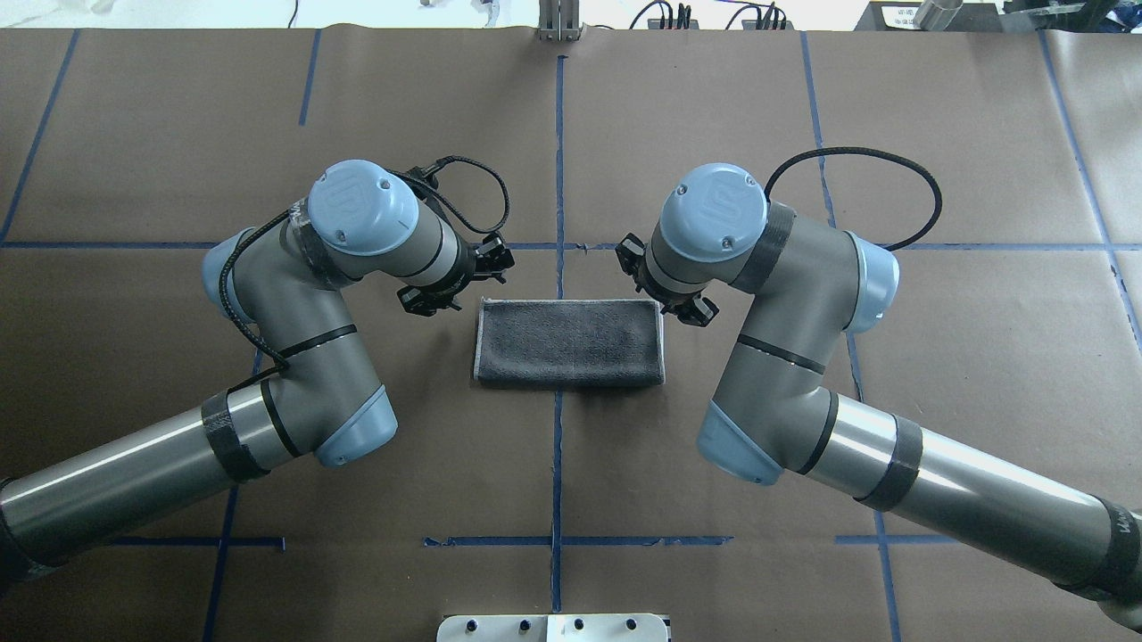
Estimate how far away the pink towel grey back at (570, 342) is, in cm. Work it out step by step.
Opposite edges: (569, 386), (571, 299)
True size ≈ 11.9 cm
Apparent size = √((571 − 569)² + (386 − 299)²) = 87 px
Focal length ≈ 620 px
Distance = focal length × true size ÷ apparent size = 620 × 11.9 ÷ 87 = 84.8 cm
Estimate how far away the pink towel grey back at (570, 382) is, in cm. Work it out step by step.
Opposite edges: (476, 379), (665, 384)
True size ≈ 24.8 cm
Apparent size = √((665 − 476)² + (384 − 379)²) = 189 px
Distance = focal length × true size ÷ apparent size = 620 × 24.8 ÷ 189 = 81.4 cm
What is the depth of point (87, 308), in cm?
85.7
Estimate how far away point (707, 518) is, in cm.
76.7
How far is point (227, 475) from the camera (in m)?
0.51
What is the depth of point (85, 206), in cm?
90.7
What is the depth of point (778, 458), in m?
0.51
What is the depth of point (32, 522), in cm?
46.6
